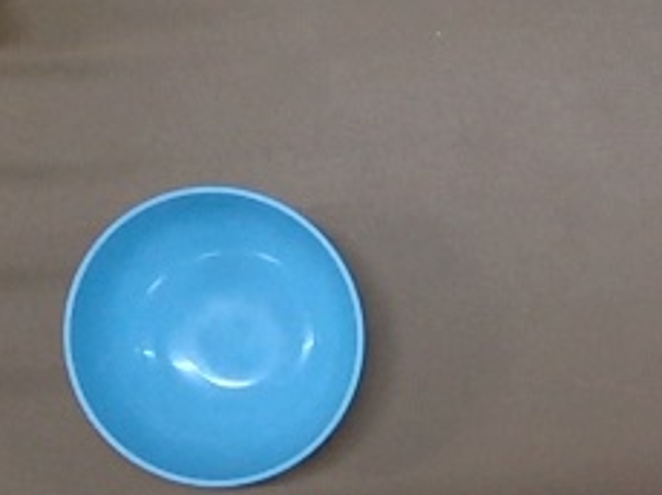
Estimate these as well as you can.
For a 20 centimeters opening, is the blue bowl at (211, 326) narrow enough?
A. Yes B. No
A.
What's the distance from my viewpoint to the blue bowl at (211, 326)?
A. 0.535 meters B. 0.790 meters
A.
